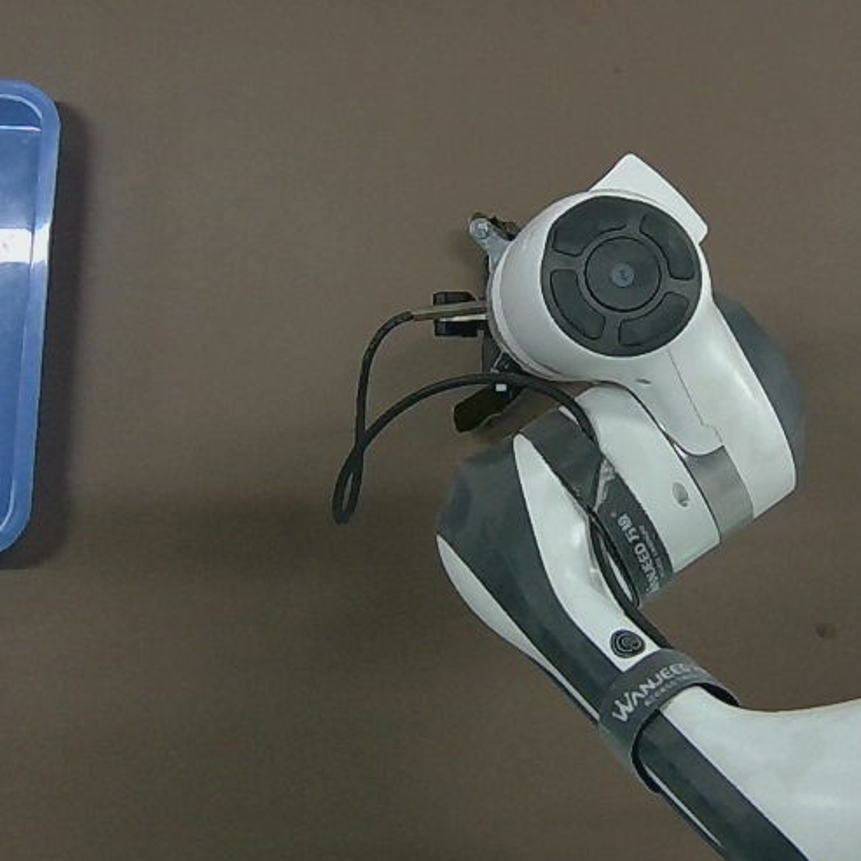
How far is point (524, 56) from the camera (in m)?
0.880
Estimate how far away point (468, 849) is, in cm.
81.8
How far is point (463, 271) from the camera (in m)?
0.868
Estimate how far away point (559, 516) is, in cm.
52.4
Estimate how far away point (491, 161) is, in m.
0.876
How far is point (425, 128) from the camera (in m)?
0.878
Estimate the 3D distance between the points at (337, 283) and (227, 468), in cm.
15.2
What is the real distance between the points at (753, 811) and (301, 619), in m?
0.489
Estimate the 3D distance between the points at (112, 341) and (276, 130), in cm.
19.1
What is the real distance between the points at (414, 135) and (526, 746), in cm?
44.1
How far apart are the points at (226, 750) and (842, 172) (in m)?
0.598
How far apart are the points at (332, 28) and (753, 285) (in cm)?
36.3
